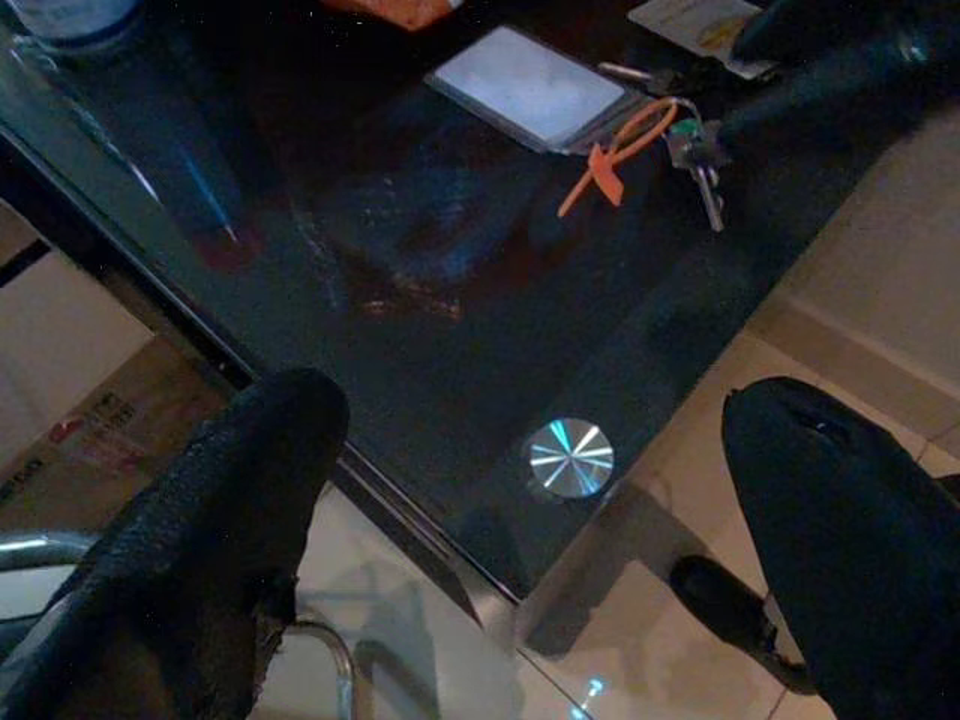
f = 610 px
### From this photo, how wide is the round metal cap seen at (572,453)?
2.9 cm

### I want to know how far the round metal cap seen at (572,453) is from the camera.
20.9 cm

